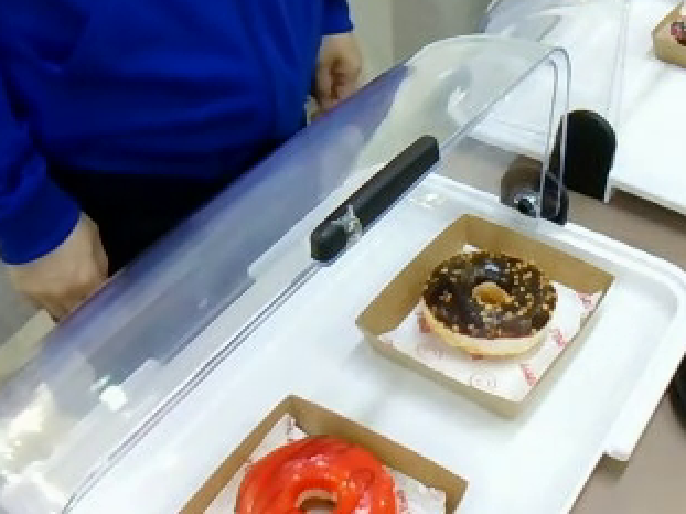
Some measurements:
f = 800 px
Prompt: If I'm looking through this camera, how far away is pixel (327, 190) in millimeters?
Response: Maybe 401 millimetres.

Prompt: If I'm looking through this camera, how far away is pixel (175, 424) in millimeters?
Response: Maybe 520 millimetres.

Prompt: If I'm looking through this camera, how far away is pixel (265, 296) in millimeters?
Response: Maybe 343 millimetres.

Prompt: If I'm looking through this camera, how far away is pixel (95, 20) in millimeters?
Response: Maybe 498 millimetres.

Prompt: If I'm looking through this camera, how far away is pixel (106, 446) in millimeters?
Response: Maybe 294 millimetres.

